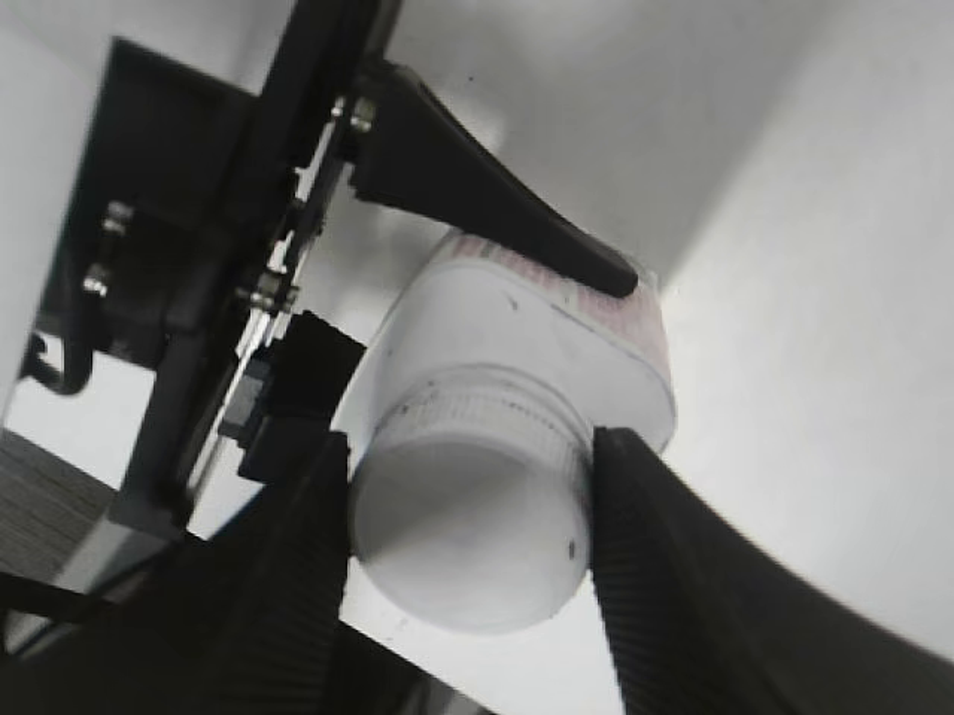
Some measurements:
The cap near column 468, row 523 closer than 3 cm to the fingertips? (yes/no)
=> yes
